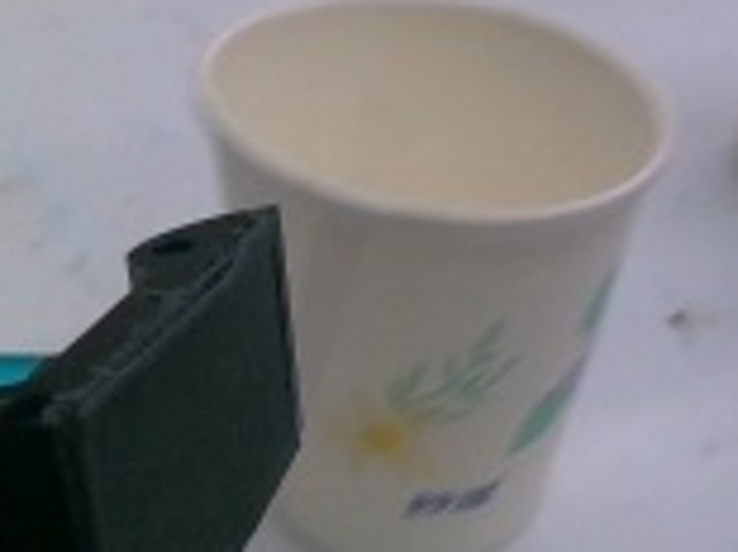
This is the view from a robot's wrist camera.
distance from camera to the cup at pixel (x=430, y=311): 14.5 cm.
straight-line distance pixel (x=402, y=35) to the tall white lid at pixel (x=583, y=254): Tall white lid not found.
